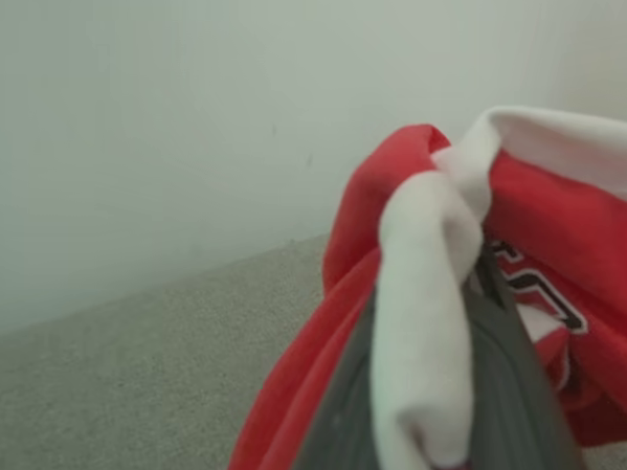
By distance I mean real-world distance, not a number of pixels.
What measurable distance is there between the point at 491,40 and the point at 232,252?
0.366 metres

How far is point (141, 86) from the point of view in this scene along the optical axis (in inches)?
17.03

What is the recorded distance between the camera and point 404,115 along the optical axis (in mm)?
543

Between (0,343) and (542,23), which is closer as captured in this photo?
(0,343)

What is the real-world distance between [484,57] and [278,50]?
24.5cm

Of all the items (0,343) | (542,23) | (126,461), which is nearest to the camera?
(126,461)

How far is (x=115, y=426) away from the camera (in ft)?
0.770

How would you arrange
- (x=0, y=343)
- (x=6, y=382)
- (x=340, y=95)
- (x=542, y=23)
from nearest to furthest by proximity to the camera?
(x=6, y=382)
(x=0, y=343)
(x=340, y=95)
(x=542, y=23)

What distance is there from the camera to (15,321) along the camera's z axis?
47.1cm

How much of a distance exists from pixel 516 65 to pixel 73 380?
1.774ft

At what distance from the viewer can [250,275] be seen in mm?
333

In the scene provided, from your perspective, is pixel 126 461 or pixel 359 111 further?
pixel 359 111

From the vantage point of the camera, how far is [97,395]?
254 millimetres

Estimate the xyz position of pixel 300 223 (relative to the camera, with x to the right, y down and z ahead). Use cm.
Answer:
(-1.3, -1.2, 54.6)

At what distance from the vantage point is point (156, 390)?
9.87 inches

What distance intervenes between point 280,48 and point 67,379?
1.025ft

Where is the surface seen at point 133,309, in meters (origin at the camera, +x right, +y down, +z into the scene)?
(-0.098, 0.040, 0.316)

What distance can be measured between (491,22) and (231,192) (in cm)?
33.9

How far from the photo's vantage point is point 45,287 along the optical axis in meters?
0.469

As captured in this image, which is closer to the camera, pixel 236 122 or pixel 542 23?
pixel 236 122

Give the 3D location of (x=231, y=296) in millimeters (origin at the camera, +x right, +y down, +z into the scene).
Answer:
(-45, 35, 315)

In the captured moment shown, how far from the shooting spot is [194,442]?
22.2 centimetres

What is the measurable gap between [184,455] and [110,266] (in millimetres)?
300
